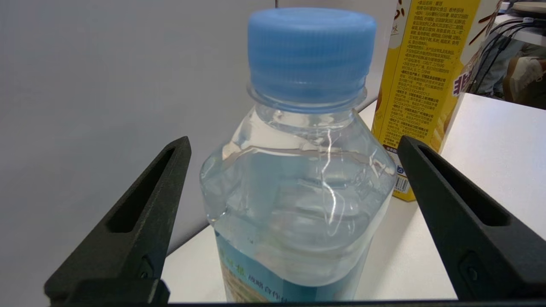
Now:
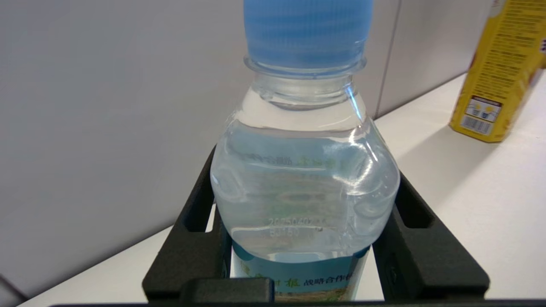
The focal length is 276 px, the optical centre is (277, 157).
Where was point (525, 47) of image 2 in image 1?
[435, 89]
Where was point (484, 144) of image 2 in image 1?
[405, 203]
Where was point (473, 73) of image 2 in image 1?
[381, 118]
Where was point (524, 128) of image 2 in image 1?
hidden
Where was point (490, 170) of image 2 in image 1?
[413, 245]
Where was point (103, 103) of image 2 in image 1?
out of view
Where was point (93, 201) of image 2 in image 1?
out of view
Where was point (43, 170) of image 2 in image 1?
out of view
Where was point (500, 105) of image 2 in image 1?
hidden
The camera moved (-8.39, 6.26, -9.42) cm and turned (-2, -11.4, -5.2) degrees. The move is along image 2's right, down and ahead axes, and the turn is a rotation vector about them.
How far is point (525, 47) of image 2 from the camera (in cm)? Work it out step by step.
Same point in image 1: (435, 89)
Lens distortion: small
Corrected for the turn = (435, 89) rotated by (2, 11.4, 5.2) degrees = (528, 87)
Shift in y = 87 - 47 = 40 px
Pixels from centre = 87 - 157 = -70 px
Depth = (focal length * move down - pixels from centre * move ahead) / shift = (276 * 6.26 - (-70) * (-9.42)) / 40 = (1727.76 - 659.4) / 40 = 1068.36 / 40 = 26.7 cm
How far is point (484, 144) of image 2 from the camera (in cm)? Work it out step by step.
Same point in image 1: (405, 203)
Lens distortion: small
Corrected for the turn = (405, 203) rotated by (2, 11.4, 5.2) degrees = (473, 214)
Shift in y = 214 - 144 = 70 px
Pixels from centre = 214 - 157 = 57 px
Depth = (focal length * move down - pixels from centre * move ahead) / shift = (276 * 6.26 - 57 * (-9.42)) / 70 = (1727.76 - (-536.94)) / 70 = 2264.7 / 70 = 32.4 cm
